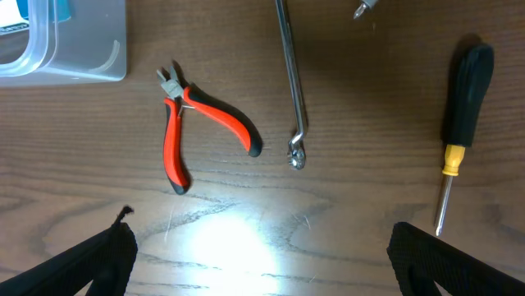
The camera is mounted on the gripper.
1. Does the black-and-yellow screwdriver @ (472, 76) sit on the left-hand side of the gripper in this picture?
No
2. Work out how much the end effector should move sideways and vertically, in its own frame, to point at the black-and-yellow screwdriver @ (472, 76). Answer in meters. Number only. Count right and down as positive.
[0.155, -0.037]
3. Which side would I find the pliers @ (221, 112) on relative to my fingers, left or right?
left
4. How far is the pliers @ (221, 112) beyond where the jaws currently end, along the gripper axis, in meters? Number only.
0.137
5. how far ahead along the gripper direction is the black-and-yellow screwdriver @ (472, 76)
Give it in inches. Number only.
5.0
